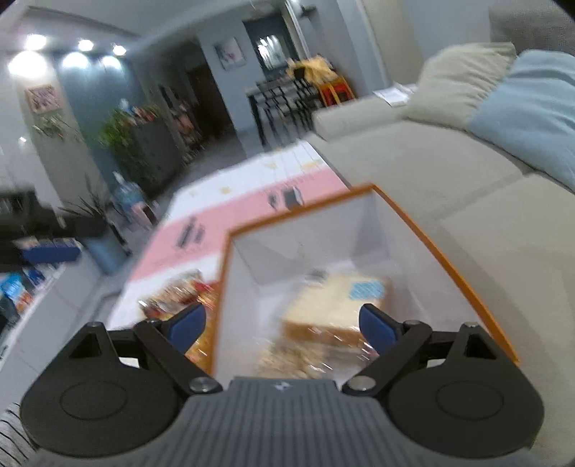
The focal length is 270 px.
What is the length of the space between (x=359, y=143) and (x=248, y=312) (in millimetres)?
734

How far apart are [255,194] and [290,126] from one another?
3.504 metres

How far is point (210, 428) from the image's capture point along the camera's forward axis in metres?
0.041

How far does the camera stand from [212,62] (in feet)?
13.571

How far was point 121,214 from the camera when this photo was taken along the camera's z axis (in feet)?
8.417

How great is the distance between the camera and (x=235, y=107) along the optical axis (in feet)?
15.185

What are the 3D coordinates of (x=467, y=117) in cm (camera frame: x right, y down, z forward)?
(53.8, -36.1, 59.3)

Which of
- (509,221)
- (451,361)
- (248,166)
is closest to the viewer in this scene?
(451,361)

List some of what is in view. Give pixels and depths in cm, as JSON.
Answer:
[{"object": "wrapped bread slice", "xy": [338, 305], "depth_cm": 27.7}]

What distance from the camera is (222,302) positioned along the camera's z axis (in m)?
0.262

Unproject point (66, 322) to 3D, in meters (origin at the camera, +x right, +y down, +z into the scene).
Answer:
(-1.388, 0.522, 1.236)

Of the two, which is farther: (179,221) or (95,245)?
(95,245)

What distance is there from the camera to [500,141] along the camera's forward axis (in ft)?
1.541

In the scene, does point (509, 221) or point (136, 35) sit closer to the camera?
point (509, 221)

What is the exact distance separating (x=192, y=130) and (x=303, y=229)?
5.546m

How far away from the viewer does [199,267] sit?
53.2cm

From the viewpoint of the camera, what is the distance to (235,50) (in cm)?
403.5

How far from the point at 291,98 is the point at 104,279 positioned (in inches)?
139.82
